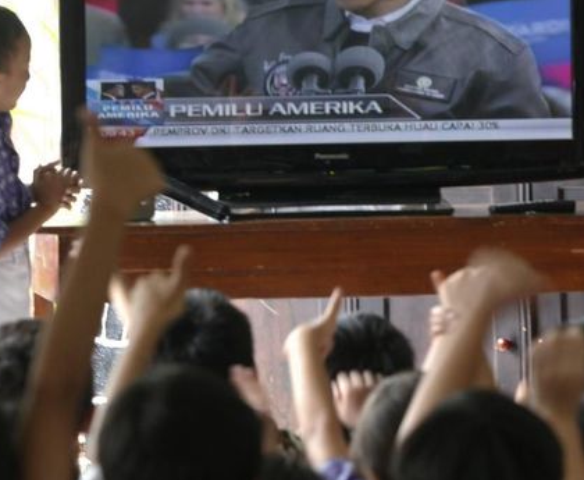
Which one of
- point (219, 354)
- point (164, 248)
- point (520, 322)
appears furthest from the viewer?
point (520, 322)

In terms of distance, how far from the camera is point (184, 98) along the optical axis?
8.59m

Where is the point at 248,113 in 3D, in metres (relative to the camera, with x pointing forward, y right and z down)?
(8.60, -0.10, -0.28)

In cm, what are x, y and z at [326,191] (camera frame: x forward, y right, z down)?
(855, 8, -11)

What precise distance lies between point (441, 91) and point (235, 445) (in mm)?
5134

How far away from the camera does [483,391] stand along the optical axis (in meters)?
3.59

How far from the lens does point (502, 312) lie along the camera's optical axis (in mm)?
10071

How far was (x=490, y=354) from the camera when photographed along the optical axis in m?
10.2

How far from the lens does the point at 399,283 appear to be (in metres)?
8.22

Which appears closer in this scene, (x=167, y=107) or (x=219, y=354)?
(x=219, y=354)

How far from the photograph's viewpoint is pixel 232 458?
3478 millimetres

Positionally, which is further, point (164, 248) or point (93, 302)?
point (164, 248)

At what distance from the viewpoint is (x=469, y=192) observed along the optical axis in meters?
10.1

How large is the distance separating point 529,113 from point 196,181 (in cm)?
76

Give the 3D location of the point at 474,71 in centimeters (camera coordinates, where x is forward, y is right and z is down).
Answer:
(859, 41, -37)

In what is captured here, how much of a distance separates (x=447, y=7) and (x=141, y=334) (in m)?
4.53

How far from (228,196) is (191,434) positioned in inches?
202

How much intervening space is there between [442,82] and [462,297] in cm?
422

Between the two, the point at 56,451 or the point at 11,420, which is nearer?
the point at 56,451

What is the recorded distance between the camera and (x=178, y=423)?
345cm

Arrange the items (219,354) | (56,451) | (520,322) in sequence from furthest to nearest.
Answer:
1. (520,322)
2. (219,354)
3. (56,451)

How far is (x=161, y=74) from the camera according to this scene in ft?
28.2

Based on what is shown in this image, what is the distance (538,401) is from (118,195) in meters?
0.49
